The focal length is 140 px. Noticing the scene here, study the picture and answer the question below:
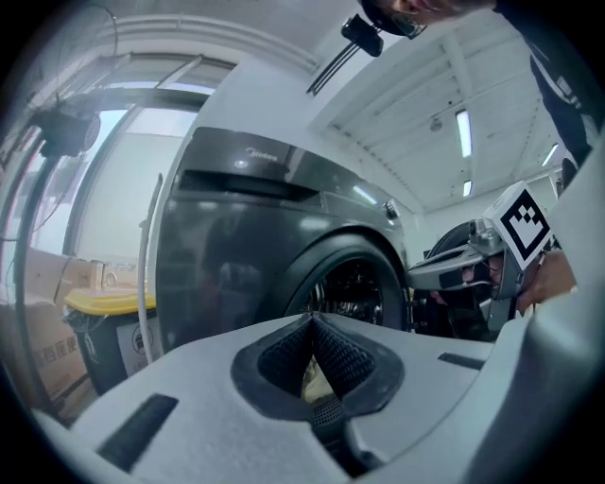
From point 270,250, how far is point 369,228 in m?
0.207

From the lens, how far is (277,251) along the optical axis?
0.162 m

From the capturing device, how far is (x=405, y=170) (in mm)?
2682

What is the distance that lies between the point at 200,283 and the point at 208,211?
7.3 centimetres

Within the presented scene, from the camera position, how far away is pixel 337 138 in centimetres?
185.6

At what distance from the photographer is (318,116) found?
1401 millimetres

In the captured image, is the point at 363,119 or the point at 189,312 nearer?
the point at 189,312

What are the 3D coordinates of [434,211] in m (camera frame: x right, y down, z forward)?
(4.668, -1.144, 4.019)

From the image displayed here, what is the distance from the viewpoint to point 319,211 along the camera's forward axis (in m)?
0.209

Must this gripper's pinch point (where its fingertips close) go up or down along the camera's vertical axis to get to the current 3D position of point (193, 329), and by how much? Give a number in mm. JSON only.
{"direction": "down", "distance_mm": 29}

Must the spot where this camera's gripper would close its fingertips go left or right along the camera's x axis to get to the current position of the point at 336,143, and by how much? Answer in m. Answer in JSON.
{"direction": "right", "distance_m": 0.460}

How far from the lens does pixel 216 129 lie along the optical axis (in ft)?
0.512

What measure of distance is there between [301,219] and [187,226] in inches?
5.21

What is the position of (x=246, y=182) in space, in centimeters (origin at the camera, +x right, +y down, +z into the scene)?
(-7.3, -7.6, 16.5)

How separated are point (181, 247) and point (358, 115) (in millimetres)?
2495

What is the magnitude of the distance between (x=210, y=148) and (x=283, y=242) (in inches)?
6.22

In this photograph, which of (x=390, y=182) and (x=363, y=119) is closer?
(x=363, y=119)

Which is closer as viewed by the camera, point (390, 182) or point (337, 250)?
point (337, 250)

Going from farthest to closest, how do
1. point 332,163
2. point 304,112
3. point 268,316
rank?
point 304,112, point 332,163, point 268,316

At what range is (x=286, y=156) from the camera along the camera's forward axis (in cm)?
20.5

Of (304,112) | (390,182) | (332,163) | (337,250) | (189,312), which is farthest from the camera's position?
(390,182)

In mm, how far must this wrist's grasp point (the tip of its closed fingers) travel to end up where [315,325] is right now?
14

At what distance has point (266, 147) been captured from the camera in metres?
0.189

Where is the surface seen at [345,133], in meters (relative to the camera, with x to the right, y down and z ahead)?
(0.653, -1.740, 1.895)

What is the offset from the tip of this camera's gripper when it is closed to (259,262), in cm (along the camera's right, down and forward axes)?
(-5.6, -3.3, 3.9)

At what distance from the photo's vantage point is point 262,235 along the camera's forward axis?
6.15 inches

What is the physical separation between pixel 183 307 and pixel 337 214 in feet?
0.777
